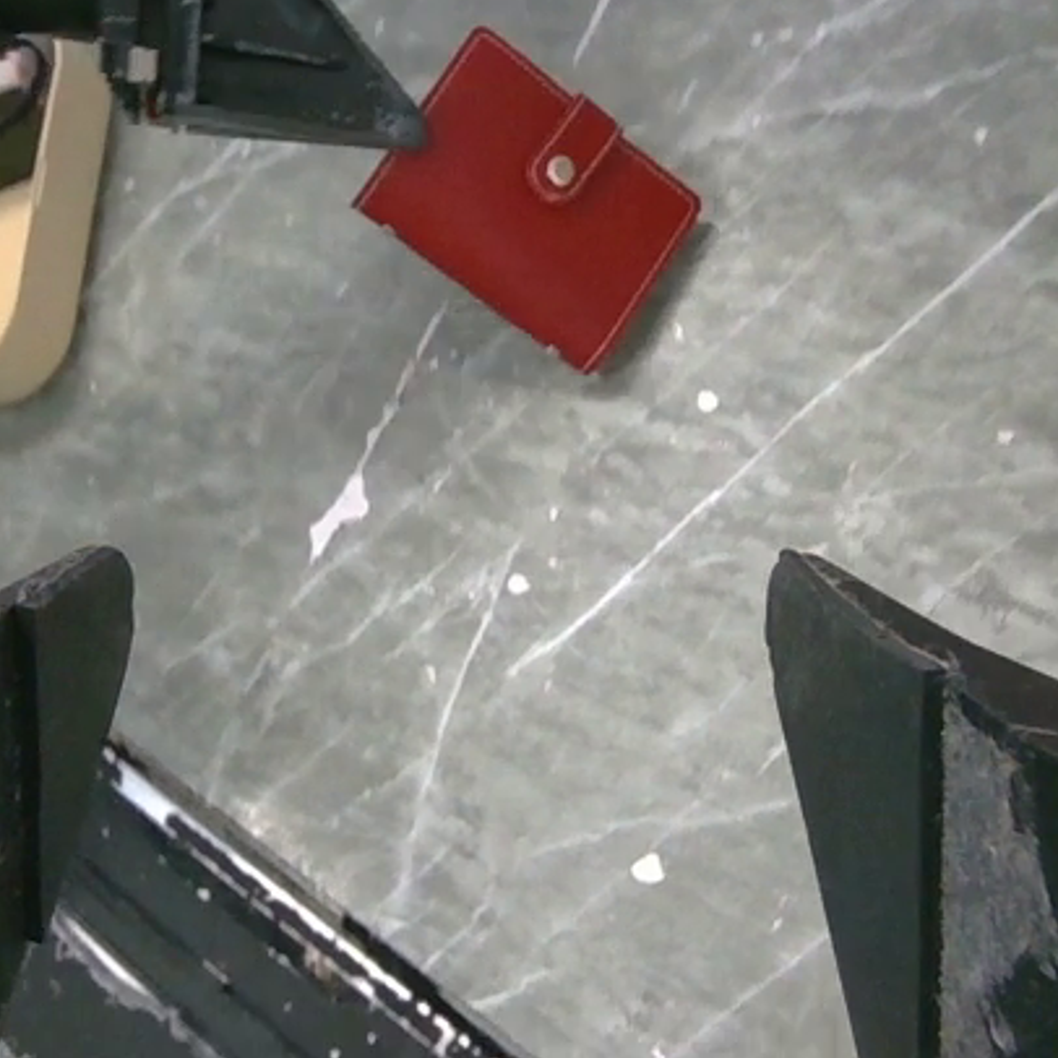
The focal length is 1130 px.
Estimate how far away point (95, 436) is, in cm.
51.3
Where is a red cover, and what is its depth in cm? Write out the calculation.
Pixel: (535, 204)
Endpoints: (427, 123), (652, 284)
Apparent size = √((652 - 427)² + (284 - 123)²) = 277 px
Real size ≈ 9.8 cm
Depth = focal length × real size / apparent size = 1130 × 9.8 / 277 = 40.0 cm
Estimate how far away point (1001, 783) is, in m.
0.080
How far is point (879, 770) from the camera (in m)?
0.104
